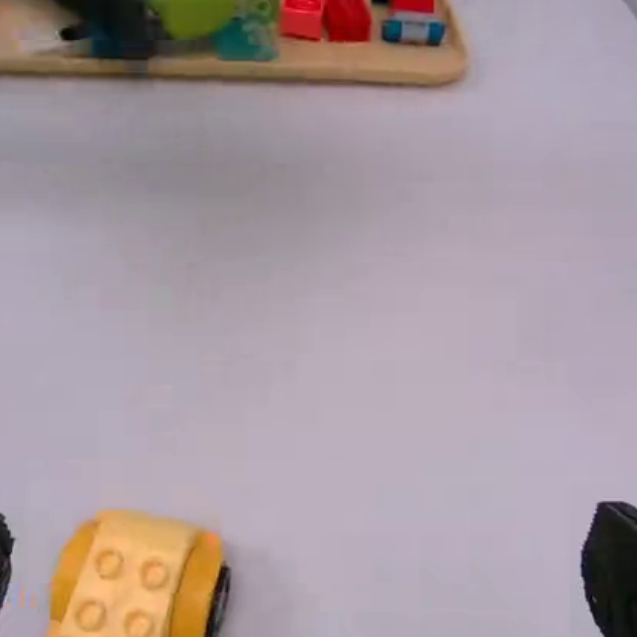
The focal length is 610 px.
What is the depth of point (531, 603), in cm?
23.9
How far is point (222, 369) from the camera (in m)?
0.294
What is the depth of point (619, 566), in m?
0.086
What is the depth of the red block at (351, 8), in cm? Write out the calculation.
Real size ~ 3.5 cm
Edge pixels: (324, 8), (369, 8)
Size in pixels = 369 - 324 = 45 px
Depth = focal length * real size / size in pixels = 610 * 3.5 / 45 = 47.4 cm
